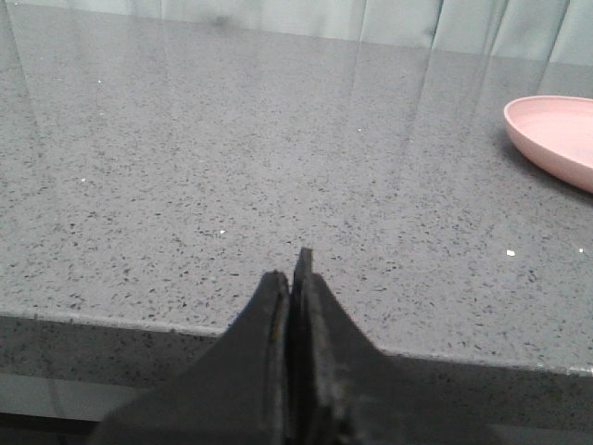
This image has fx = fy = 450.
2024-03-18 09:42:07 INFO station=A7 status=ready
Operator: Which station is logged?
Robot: Station A7
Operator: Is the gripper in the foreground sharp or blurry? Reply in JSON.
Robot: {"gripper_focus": "blurry"}
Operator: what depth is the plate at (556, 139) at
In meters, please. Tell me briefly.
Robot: I'd say 0.399 metres.
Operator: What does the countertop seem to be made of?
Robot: It looks like speckled grey stone, such as granite.
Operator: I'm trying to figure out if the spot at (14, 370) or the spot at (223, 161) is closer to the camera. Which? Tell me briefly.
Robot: The nearer one is the spot at (14, 370).
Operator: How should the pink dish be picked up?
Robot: Gently, gripping it by the rim.
